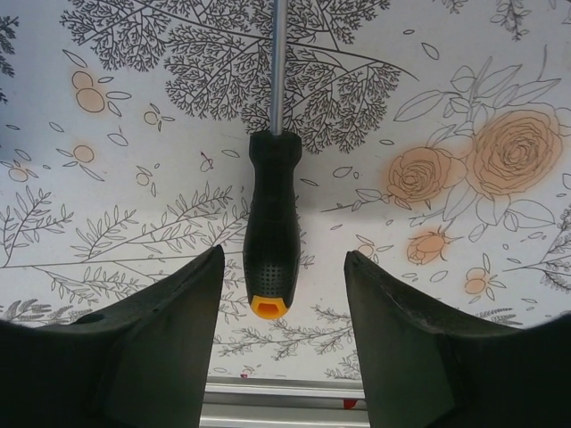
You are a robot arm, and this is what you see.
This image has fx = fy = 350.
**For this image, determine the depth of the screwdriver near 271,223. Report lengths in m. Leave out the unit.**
0.143

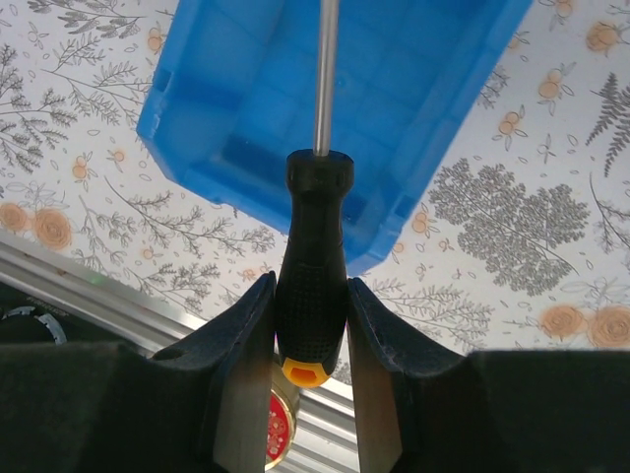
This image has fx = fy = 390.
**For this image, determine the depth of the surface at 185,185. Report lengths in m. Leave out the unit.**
0.273

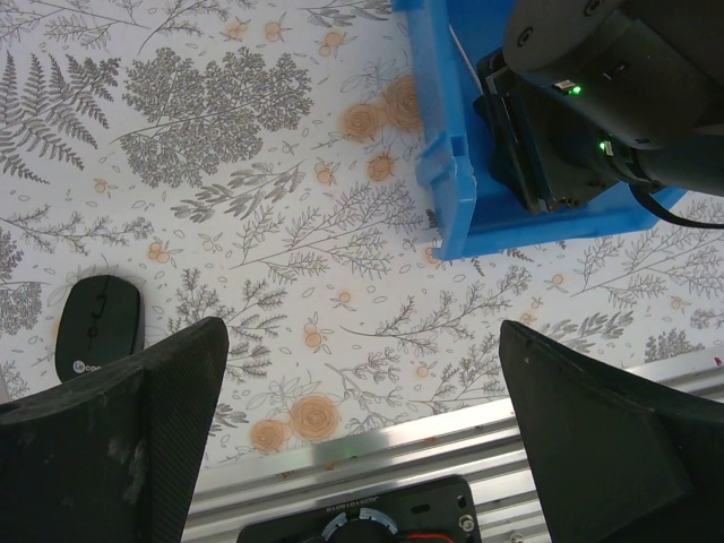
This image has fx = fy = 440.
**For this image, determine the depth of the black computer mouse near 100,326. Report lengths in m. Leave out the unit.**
0.329

